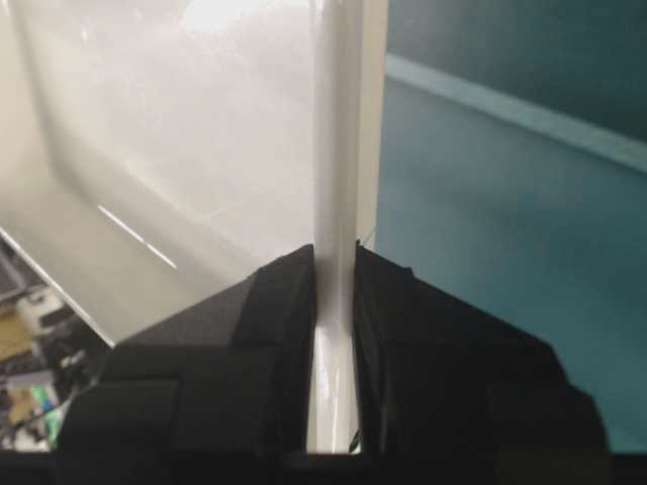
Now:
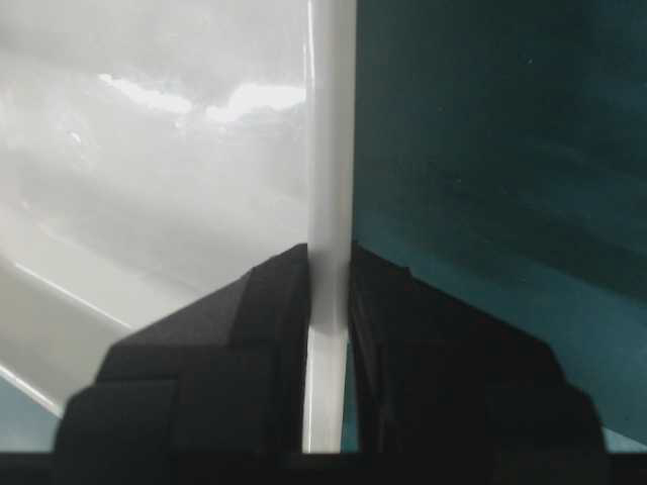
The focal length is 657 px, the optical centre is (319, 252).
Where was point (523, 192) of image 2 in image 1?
out of view
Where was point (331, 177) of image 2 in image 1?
moved
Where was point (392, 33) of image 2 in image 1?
out of view
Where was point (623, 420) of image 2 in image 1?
out of view
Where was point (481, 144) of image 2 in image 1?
out of view
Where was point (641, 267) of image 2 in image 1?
out of view
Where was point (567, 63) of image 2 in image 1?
out of view
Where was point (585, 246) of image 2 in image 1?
out of view
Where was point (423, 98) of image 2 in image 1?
out of view
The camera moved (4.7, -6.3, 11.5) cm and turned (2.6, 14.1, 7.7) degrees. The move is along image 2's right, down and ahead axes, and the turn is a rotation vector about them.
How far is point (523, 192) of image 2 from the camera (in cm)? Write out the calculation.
In image 1: out of view, so can't triangulate
Estimated depth: about 15.0 cm
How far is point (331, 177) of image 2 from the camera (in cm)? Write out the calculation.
In image 1: it moved, so can't triangulate
Estimated depth: about 13.6 cm
